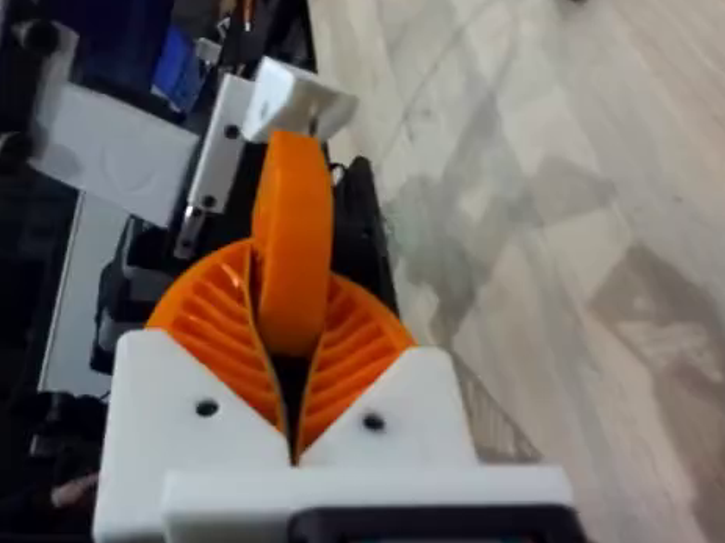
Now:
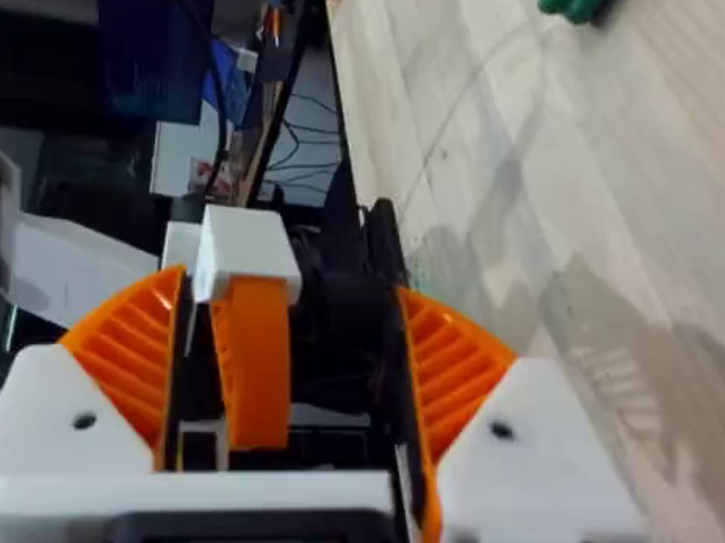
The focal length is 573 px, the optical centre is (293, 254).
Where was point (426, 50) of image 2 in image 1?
[413, 27]
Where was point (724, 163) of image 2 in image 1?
[672, 91]
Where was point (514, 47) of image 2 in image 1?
[499, 19]
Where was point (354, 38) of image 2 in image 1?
[336, 22]
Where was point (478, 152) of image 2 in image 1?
[460, 107]
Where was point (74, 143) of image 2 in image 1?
hidden
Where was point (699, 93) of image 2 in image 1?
[655, 42]
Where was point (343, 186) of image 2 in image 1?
hidden
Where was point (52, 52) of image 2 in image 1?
out of view
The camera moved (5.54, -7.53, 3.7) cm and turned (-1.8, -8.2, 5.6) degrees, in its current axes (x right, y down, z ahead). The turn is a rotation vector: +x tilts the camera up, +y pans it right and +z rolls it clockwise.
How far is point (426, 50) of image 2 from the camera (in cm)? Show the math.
In image 1: (413, 27)
Lens distortion: small
With the camera's turn undone = (413, 27) rotated by (1.8, 8.2, -5.6) degrees = (479, -19)
Parallax in y = -19 - 50 = -69 px
Pixels from centre = -19 - 254 = -273 px
Depth = (focal length * move down - pixels from centre * move ahead) / parallax = (573 * (-7.53) - (-273) * 3.7) / (-69) = (-4314.69 - (-1010.1)) / (-69) = -3304.59 / (-69) = 47.9 cm
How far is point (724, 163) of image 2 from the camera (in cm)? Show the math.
In image 1: (672, 91)
Lens distortion: small
With the camera's turn undone = (672, 91) rotated by (1.8, 8.2, -5.6) degrees = (786, 6)
Parallax in y = 6 - 163 = -157 px
Pixels from centre = 6 - 254 = -248 px
Depth = (focal length * move down - pixels from centre * move ahead) / parallax = (573 * (-7.53) - (-248) * 3.7) / (-157) = (-4314.69 - (-917.6)) / (-157) = -3397.09 / (-157) = 21.6 cm
